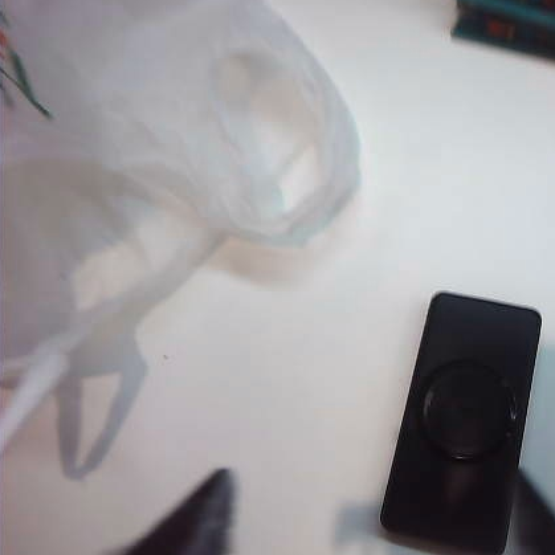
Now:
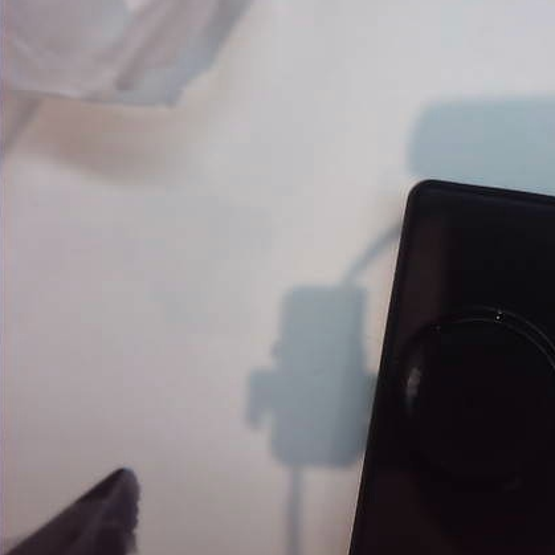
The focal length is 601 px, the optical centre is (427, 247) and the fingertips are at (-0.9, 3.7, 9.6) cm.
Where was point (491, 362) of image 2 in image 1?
[472, 388]
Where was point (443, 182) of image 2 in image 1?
[450, 293]
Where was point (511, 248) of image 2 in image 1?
[485, 328]
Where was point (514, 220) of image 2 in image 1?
[487, 313]
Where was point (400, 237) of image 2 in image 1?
[425, 320]
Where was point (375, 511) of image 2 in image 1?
[402, 473]
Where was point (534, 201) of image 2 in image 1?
[498, 305]
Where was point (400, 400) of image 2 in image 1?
[421, 408]
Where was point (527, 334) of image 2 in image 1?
[494, 375]
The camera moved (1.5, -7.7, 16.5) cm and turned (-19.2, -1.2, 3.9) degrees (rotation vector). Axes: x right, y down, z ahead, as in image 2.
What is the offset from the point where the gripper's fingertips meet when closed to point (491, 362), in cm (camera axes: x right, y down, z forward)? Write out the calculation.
Same point in image 1: (472, 388)
Lens distortion: small
With the camera's turn undone = (472, 388) rotated by (19.2, 1.2, -3.9) degrees = (486, 180)
Disparity in y = 180 - 362 = -182 px
Pixels from centre = 180 - 247 = -67 px
Depth = (focal length * move down - pixels from centre * move ahead) / disparity = (601 * (-7.7) - (-67) * 16.5) / (-182) = (-4627.7 - (-1105.5)) / (-182) = -3522.2 / (-182) = 19.4 cm
Right of the camera = (x - centre x) * depth / focal length = (491 - 427) * 19.4 / 601 = 2.1 cm
Down from the camera = (y - centre y) * depth / focal length = (362 - 247) * 19.4 / 601 = 3.7 cm
Offset = (right, down, depth) - fingertips = (2.1, 3.7, 19.4) - (-0.9, 3.7, 9.6) = (3.0, 0.0, 9.8) cm
Between the fingers? no
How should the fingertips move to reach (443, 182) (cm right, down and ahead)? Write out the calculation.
Same point in image 1: (450, 293)
Lens distortion: small
With the camera's turn undone = (450, 293) rotated by (19.2, 1.2, -3.9) degrees = (460, 86)
Disparity in y = 86 - 182 = -96 px
Pixels from centre = 86 - 247 = -161 px
Depth = (focal length * move down - pixels from centre * move ahead) / disparity = (601 * (-7.7) - (-161) * 16.5) / (-96) = (-4627.7 - (-2656.5)) / (-96) = -1971.2 / (-96) = 20.5 cm
Right of the camera = (x - centre x) * depth / focal length = (443 - 427) * 20.5 / 601 = 0.5 cm
Down from the camera = (y - centre y) * depth / focal length = (182 - 247) * 20.5 / 601 = -2.2 cm
Offset = (right, down, depth) - fingertips = (0.5, -2.2, 20.5) - (-0.9, 3.7, 9.6) = (1.4, -5.9, 10.9) cm
Between the fingers? no
